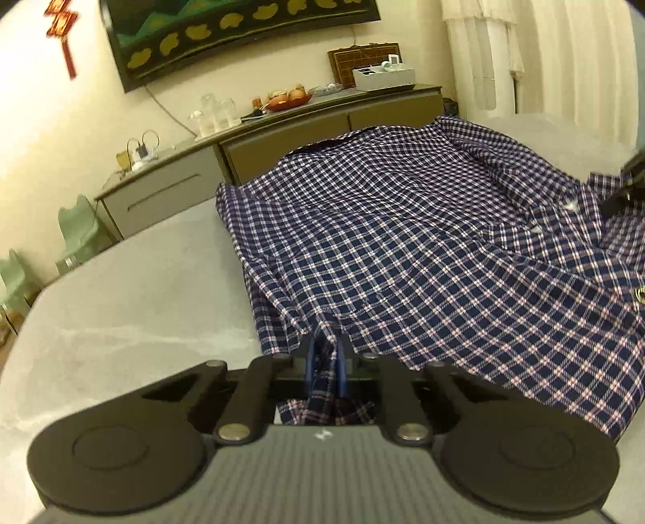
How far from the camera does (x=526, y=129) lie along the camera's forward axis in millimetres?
475

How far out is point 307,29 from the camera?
3.847 ft

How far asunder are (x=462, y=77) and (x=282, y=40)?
1.044 metres

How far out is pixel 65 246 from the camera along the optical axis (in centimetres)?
134.8

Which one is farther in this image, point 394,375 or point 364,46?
point 364,46

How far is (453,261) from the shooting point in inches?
8.40

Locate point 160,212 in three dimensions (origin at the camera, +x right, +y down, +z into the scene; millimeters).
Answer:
(-768, -294, 1265)

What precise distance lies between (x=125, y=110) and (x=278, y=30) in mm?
891

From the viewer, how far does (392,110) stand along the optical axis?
1.265m

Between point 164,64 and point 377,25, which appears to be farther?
point 377,25

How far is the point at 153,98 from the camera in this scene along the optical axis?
119.5 centimetres

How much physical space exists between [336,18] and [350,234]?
157.8cm

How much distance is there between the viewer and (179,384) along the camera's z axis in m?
0.079

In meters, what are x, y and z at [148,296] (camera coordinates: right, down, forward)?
(-0.202, 0.024, 0.309)

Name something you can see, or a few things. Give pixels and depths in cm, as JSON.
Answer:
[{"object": "grey table", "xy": [133, 290], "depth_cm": 32.7}, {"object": "sideboard", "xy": [282, 133], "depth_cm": 121.4}, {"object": "plaid shirt", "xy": [403, 242], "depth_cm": 24.2}]

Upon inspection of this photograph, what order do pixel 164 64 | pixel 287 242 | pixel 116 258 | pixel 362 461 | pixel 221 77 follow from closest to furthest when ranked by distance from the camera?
pixel 362 461
pixel 287 242
pixel 116 258
pixel 164 64
pixel 221 77

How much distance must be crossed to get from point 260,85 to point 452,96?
1257 millimetres

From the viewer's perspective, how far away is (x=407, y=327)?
185 mm
